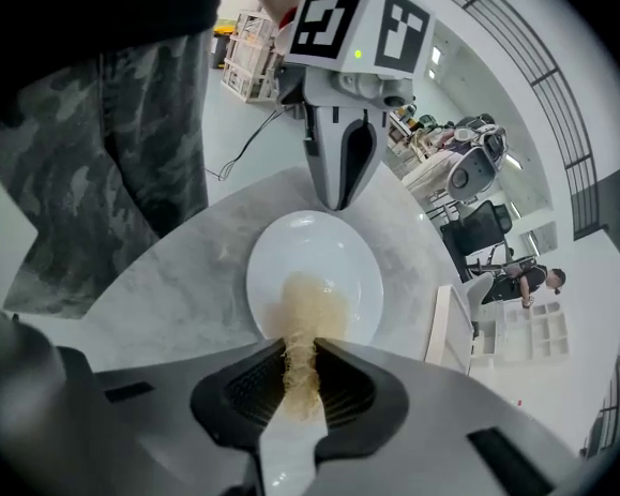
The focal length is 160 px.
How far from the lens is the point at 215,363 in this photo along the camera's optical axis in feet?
0.181

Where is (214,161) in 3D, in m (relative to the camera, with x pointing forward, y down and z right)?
(1.076, -0.688, -0.741)

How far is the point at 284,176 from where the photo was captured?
187mm

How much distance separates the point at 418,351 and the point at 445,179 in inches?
64.63

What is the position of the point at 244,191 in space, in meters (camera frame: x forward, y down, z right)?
(0.154, -0.059, -0.067)

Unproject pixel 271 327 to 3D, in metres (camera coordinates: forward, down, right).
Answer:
(0.118, 0.063, -0.030)

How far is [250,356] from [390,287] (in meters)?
0.200

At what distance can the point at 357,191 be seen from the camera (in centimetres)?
16.9

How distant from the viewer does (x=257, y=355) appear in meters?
0.075

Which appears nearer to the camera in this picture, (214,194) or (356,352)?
(356,352)

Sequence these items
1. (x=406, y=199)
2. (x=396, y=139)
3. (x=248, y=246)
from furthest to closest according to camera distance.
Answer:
1. (x=396, y=139)
2. (x=406, y=199)
3. (x=248, y=246)

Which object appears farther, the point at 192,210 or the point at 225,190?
the point at 225,190

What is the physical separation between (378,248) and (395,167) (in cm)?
288.8

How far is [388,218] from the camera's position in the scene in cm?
26.9

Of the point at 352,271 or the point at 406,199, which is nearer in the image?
the point at 352,271

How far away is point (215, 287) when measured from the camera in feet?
0.373

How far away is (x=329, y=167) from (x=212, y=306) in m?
0.150

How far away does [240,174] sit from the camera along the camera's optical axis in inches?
45.46

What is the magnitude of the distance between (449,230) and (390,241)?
1.936 metres

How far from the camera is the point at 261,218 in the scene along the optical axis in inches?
6.03

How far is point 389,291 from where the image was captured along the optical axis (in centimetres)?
20.6

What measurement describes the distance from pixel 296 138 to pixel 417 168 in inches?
51.68

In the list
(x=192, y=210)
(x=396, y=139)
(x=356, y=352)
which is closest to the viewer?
(x=356, y=352)
